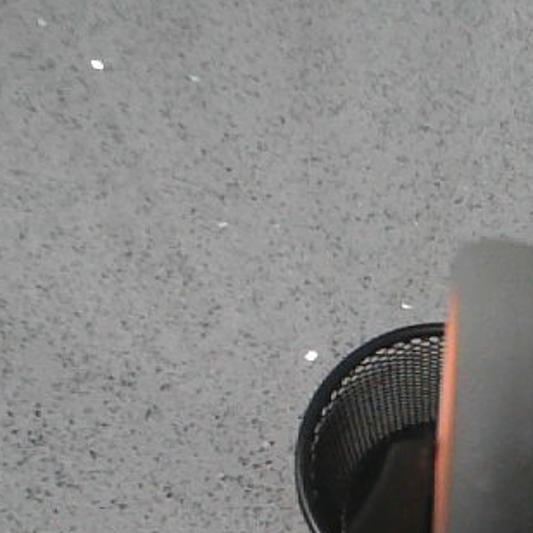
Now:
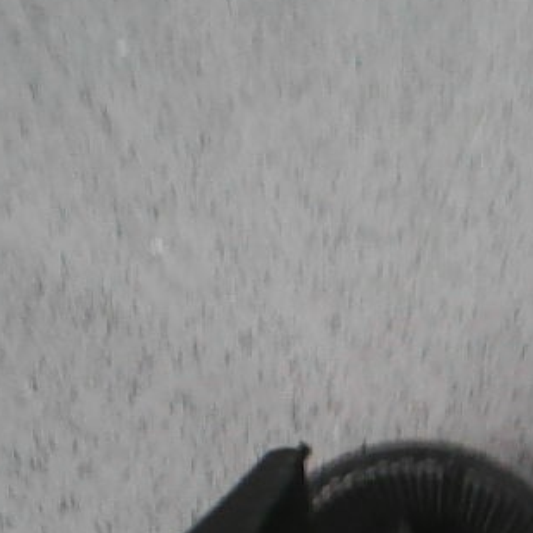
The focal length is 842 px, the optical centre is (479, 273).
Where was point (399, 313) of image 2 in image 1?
[417, 273]
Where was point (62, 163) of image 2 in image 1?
[148, 161]
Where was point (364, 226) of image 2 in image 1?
[389, 209]
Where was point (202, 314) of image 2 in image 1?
[259, 273]
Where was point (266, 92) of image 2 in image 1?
[310, 111]
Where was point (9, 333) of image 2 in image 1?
[105, 285]
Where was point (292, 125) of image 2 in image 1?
[331, 135]
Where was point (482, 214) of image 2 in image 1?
[483, 201]
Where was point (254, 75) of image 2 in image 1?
[300, 98]
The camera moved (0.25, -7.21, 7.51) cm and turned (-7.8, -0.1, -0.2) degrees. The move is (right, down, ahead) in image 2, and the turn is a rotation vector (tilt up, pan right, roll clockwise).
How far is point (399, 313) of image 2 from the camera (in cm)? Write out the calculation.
Same point in image 1: (417, 273)
Lens distortion: small
Without the rotation = (417, 273) rotated by (7.8, 0.1, 0.2) degrees = (418, 157)
Parallax in y = 157 - 313 = -156 px
Pixels from centre = 157 - 273 = -116 px
Depth = (focal length * move down - pixels from centre * move ahead) / parallax = (842 * (-7.21) - (-116) * 7.51) / (-156) = (-6070.82 - (-871.16)) / (-156) = -5199.66 / (-156) = 33.3 cm
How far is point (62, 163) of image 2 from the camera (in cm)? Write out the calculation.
Same point in image 1: (148, 161)
Lens distortion: small
Without the rotation = (148, 161) rotated by (7.8, 0.1, 0.2) degrees = (141, 40)
Parallax in y = 40 - 163 = -123 px
Pixels from centre = 40 - 273 = -233 px
Depth = (focal length * move down - pixels from centre * move ahead) / parallax = (842 * (-7.21) - (-233) * 7.51) / (-123) = (-6070.82 - (-1749.83)) / (-123) = -4320.99 / (-123) = 35.1 cm
